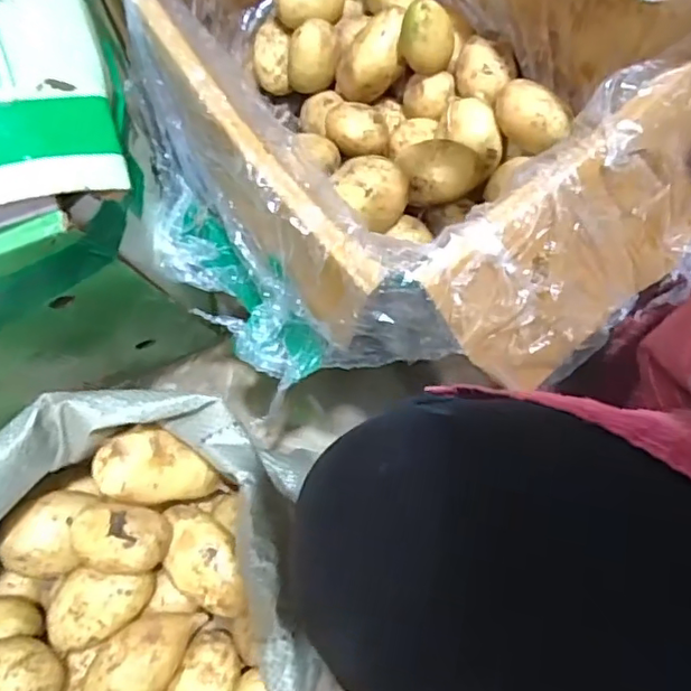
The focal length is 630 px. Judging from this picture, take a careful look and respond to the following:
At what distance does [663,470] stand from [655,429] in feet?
0.123

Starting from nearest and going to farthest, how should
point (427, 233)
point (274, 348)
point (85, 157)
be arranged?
1. point (85, 157)
2. point (274, 348)
3. point (427, 233)

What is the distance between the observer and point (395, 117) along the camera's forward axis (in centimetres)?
70.9

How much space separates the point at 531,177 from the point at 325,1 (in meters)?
0.451

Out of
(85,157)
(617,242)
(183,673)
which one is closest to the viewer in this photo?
(85,157)

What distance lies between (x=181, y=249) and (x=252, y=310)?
0.249 feet

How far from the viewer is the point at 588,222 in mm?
382

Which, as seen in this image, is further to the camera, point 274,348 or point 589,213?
point 274,348

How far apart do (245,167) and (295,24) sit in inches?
15.96

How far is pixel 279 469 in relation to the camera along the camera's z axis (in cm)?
60.7

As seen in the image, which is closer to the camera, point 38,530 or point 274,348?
point 38,530

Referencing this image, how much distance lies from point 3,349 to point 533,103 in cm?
50.6

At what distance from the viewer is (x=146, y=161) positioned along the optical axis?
0.497 m

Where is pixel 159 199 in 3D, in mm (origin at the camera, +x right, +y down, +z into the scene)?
(-147, -118, 496)

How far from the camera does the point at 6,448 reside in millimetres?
413

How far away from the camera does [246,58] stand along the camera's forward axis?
76.5 centimetres

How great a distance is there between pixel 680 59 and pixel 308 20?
17.36 inches

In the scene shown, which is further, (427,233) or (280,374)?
(427,233)

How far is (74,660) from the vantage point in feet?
1.536

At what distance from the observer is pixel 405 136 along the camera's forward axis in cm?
64.5

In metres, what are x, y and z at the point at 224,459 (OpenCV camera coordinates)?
(-0.076, 0.070, 0.415)

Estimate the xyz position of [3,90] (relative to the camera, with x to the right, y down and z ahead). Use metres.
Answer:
(-0.198, -0.150, 0.360)

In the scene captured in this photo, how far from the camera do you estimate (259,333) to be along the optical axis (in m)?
0.533
